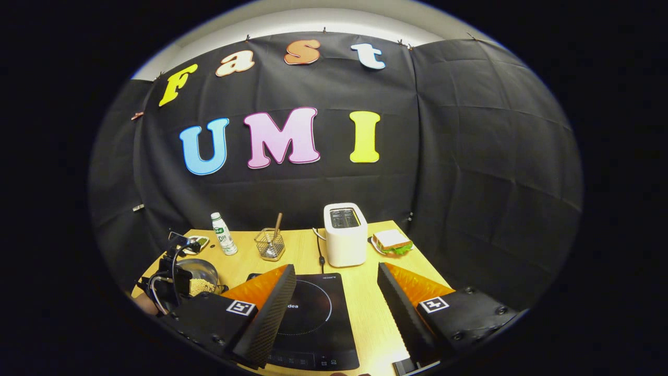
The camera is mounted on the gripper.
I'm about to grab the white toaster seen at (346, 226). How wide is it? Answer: 11.9 cm
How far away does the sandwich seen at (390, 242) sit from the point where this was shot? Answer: 54.0 cm
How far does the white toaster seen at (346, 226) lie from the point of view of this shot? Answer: 49.2 cm
